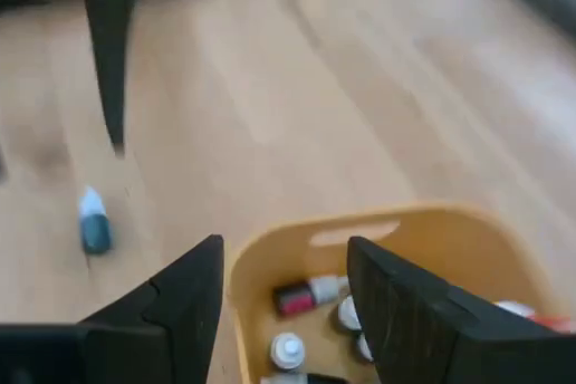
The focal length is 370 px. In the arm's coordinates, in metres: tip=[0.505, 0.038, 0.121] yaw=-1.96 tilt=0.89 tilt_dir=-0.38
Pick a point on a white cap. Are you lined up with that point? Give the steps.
White cap: at (287, 345)
Going straight down, the gripper lands at: (269, 341)
Offset right in the image ≈ 0.007 m
Offset up in the image ≈ -0.008 m
Image right, in the arm's axes = (cos(yaw), sin(yaw)) = (cos(-1.96), sin(-1.96)) = (-0.379, -0.925)
Image up, in the arm's axes = (-sin(yaw), cos(yaw)) = (0.925, -0.379)
Move = offset right × image right + offset up × image up = 0.007 × (-0.379, -0.925) + (-0.008) × (0.925, -0.379) = (-0.010, -0.003) m
New position = tip + move = (0.505, 0.038) + (-0.010, -0.003) = (0.495, 0.035) m
Distance to move = √((-0.010)² + (-0.003)²) = 0.010 m
Lined up (within 0.02 m)? 0.010 < 0.02, so yes
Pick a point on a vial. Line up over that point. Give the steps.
Vial: at (299, 296)
Going straight down, the gripper lands at: (269, 341)
Offset right in the image ≈ 0.017 m
Offset up in the image ≈ 0.023 m
Image right, in the arm's axes = (cos(yaw), sin(yaw)) = (cos(-1.96), sin(-1.96)) = (-0.379, -0.925)
Image up, in the arm's axes = (-sin(yaw), cos(yaw)) = (0.925, -0.379)
Move = offset right × image right + offset up × image up = 0.017 × (-0.379, -0.925) + 0.023 × (0.925, -0.379) = (0.015, -0.024) m
New position = tip + move = (0.505, 0.038) + (0.015, -0.024) = (0.520, 0.014) m
Distance to move = √(0.015² + (-0.024)²) = 0.028 m
Lined up already (within 0.02 m)? 0.028 ≥ 0.02, so no
